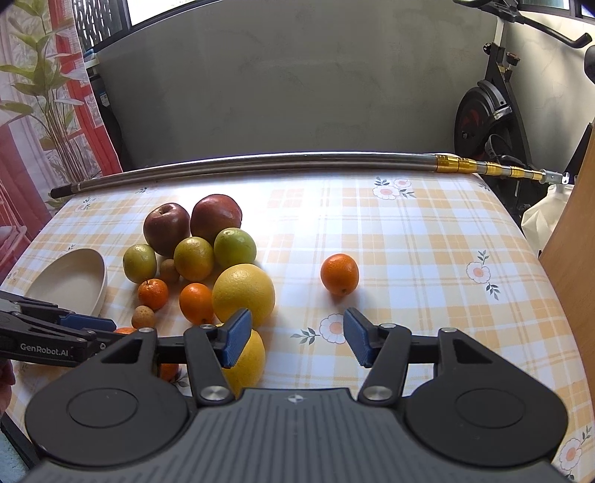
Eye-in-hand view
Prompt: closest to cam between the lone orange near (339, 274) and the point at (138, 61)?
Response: lone orange near (339, 274)

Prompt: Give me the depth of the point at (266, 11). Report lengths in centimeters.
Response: 95.0

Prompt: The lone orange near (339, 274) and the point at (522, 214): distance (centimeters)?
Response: 75.4

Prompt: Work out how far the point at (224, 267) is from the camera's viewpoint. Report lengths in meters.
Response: 0.285

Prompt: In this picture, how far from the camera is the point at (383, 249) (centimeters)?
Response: 29.8

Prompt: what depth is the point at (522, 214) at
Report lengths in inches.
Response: 24.5

